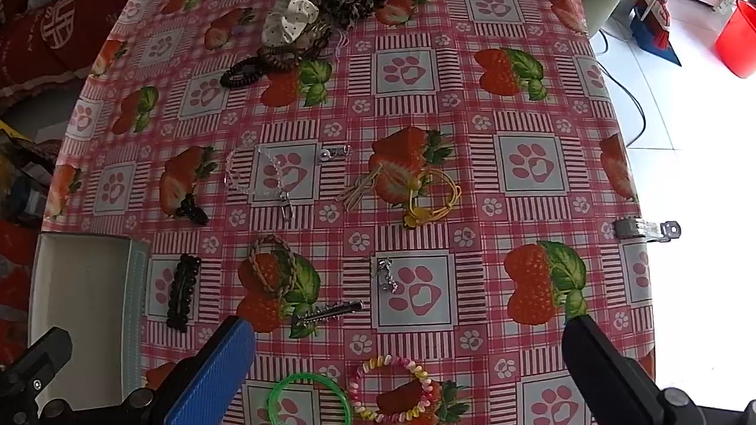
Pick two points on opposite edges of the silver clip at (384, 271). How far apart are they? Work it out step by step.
Physical size ~ 3.2 cm
Edges: (380, 259), (393, 293)
Size in pixels = sqrt((393 - 380)**2 + (293 - 259)**2) = 36 px
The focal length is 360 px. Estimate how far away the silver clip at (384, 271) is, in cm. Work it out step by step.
Depth = focal length * physical size / size in pixels = 360 * 3.2 / 36 = 32.0 cm
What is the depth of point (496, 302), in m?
0.31
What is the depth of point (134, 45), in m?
0.43
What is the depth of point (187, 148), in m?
0.37
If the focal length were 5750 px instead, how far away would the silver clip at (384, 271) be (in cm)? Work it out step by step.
Depth = focal length * physical size / size in pixels = 5750 * 3.2 / 36 = 511.1 cm
